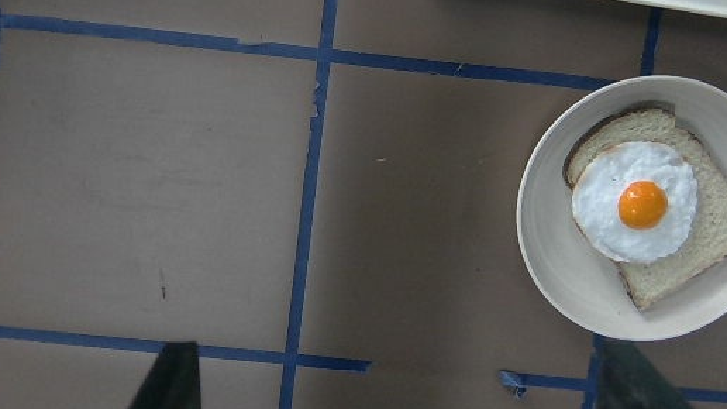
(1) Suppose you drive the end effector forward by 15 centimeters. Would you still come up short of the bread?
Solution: yes
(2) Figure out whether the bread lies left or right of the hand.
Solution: right
